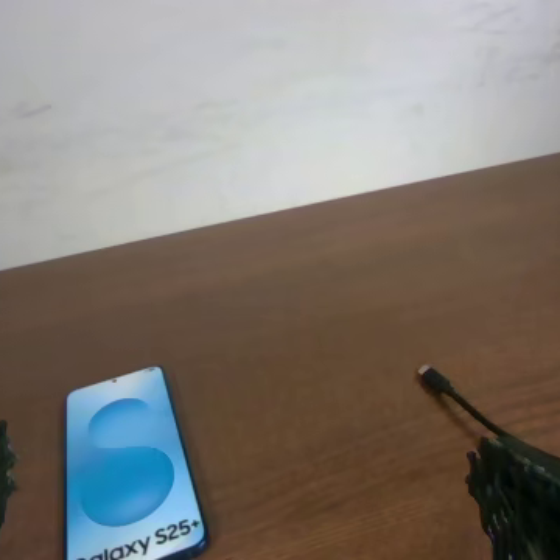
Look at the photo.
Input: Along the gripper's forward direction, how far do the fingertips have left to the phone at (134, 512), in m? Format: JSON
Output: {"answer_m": 0.126}
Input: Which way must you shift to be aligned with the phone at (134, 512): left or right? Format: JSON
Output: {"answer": "left"}
